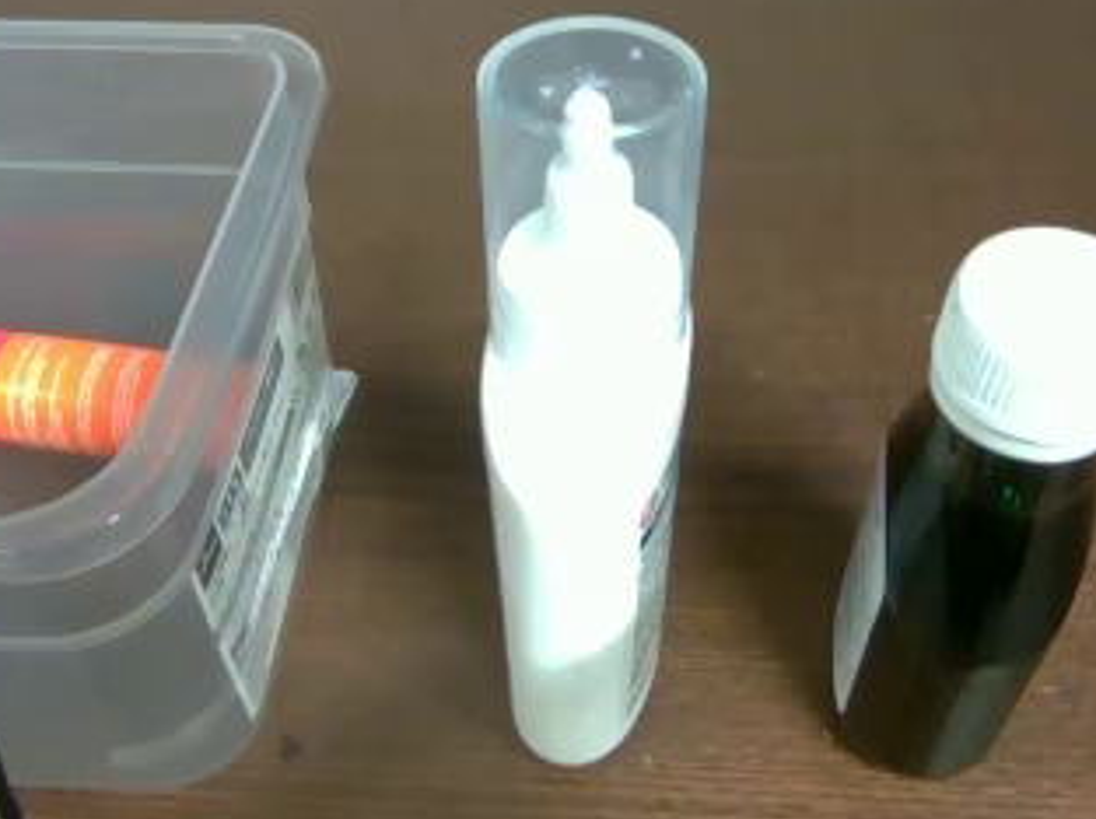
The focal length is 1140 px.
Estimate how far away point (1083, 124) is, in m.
0.378
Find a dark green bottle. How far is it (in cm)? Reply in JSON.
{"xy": [1052, 330], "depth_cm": 15.4}
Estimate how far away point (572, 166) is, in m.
0.144
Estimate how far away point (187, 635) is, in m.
0.191
